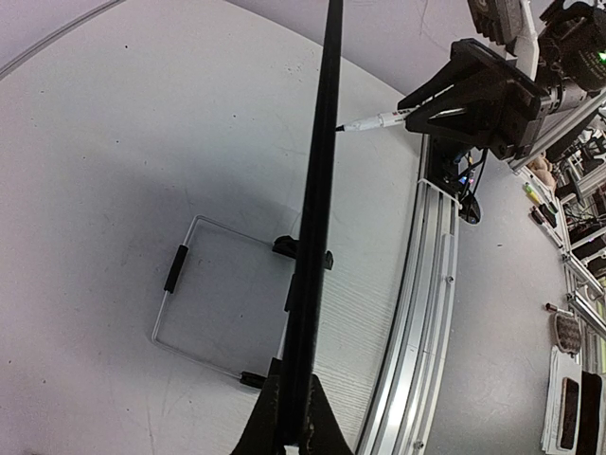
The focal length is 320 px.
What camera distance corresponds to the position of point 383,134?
0.570 metres

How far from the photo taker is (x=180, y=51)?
492 mm

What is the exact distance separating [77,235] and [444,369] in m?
0.490

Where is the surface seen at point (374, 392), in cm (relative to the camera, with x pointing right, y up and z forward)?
(9.4, -20.2, 33.8)

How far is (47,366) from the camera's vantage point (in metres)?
0.230

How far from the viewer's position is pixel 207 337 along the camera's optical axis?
0.307 m

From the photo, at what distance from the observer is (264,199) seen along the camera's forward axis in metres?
0.410

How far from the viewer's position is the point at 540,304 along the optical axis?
1.719 ft

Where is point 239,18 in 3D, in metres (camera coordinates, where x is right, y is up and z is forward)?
(-0.122, 0.444, 0.604)

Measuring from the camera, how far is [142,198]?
35.0 centimetres

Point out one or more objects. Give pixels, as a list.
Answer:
- wire stand [218, 313]

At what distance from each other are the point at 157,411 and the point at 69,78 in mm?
482

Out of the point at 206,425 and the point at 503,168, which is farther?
the point at 503,168

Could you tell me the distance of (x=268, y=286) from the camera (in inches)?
14.06

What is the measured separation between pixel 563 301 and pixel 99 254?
0.905 meters

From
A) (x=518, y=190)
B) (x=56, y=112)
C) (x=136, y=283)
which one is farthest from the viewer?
(x=518, y=190)

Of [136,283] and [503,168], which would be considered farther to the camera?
[503,168]

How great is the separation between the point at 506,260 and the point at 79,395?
699 millimetres
